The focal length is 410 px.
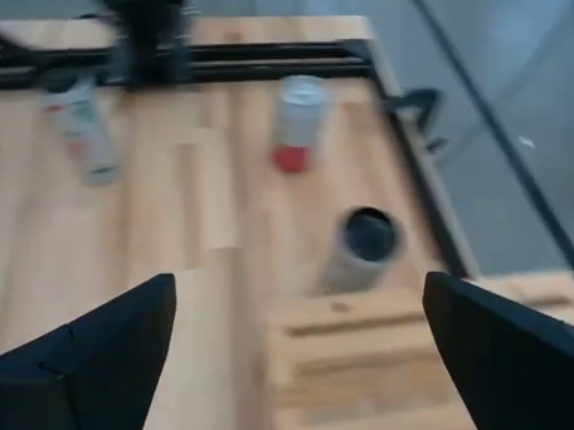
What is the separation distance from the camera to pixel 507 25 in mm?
2508

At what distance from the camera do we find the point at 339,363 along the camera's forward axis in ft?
0.90

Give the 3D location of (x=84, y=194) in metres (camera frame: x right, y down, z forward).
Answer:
(-0.265, -0.027, 0.518)

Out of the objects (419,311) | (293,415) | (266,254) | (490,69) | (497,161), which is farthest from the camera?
(490,69)

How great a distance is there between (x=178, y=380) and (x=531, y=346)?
1.313 ft

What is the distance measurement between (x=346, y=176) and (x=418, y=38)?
2.11 m

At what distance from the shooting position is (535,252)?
1621 millimetres

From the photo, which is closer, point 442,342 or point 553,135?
point 442,342

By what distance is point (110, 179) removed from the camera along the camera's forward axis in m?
0.53

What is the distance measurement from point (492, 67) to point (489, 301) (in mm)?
2561

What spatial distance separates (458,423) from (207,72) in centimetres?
59.0

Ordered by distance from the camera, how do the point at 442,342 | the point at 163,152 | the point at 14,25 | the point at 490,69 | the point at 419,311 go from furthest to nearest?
the point at 490,69
the point at 14,25
the point at 163,152
the point at 419,311
the point at 442,342

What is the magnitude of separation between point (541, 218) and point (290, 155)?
157.6cm

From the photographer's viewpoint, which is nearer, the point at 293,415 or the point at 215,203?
the point at 293,415

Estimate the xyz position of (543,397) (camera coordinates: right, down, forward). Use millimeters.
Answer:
(43, 31, 69)

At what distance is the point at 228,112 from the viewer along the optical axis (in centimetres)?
63.0

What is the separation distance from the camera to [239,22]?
0.76 meters

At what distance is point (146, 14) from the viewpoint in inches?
21.95

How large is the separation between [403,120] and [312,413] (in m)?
0.50

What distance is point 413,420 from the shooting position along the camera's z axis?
259 mm

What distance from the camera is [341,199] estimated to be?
0.56 meters

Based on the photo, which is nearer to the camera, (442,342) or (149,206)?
(442,342)

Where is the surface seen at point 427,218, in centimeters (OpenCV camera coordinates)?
(18.8, 0.4, 55.8)
